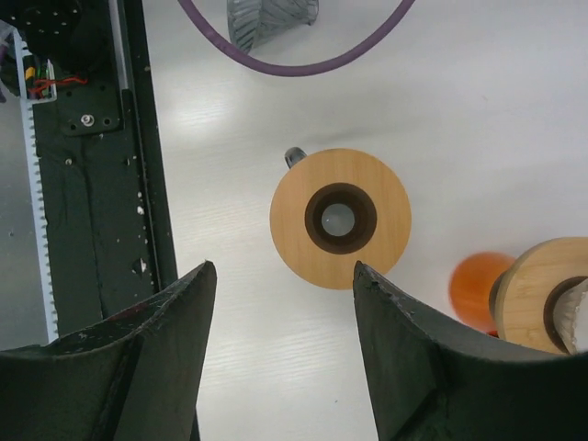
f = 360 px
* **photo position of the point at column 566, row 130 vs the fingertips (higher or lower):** higher
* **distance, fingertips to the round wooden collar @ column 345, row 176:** 18 cm
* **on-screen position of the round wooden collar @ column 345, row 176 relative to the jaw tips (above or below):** above
